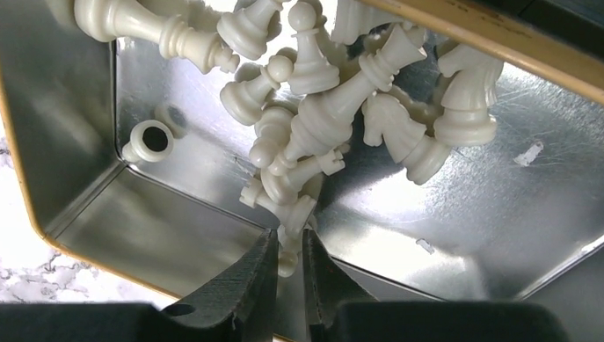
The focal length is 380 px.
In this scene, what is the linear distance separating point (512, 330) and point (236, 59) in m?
0.101

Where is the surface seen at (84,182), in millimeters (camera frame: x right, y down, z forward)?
(-82, 4, 145)

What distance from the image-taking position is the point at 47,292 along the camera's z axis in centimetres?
27.4

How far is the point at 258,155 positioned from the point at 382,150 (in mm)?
43

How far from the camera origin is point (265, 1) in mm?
105

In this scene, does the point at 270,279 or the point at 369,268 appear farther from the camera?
the point at 369,268

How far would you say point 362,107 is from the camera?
0.395 feet

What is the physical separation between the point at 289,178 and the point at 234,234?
0.046 meters

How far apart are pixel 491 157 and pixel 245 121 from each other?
8.2 centimetres

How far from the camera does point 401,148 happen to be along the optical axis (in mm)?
118

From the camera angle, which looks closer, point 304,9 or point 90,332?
point 90,332

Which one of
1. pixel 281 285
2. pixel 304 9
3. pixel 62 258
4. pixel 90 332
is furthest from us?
pixel 62 258

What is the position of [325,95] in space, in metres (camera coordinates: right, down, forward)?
(0.007, -0.022, 0.112)

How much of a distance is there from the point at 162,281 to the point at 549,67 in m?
0.129

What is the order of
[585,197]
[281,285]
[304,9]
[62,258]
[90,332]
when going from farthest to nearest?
[62,258]
[281,285]
[585,197]
[304,9]
[90,332]

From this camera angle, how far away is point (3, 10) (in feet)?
0.283

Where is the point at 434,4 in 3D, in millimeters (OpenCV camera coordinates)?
(24, -30, 69)

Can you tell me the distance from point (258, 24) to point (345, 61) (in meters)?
0.026

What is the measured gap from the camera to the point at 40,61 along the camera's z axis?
10.3 centimetres

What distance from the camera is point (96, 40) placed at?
123 millimetres

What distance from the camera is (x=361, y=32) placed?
0.313 ft

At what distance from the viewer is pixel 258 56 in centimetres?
10.9

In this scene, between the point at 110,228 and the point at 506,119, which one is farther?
the point at 110,228
